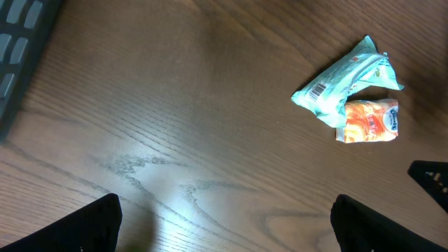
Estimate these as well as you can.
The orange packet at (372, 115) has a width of 6.6 centimetres.
